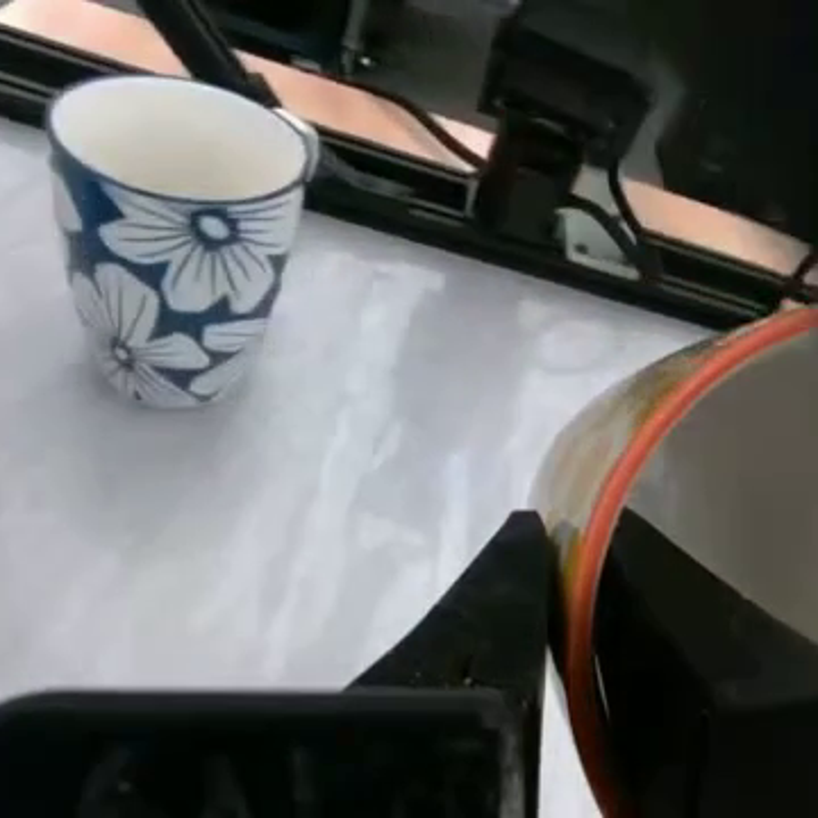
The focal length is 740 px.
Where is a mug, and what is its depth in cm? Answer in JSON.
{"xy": [180, 162], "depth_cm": 23.6}
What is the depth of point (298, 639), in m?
0.25
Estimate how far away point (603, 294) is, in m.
0.46
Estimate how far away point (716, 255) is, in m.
0.51
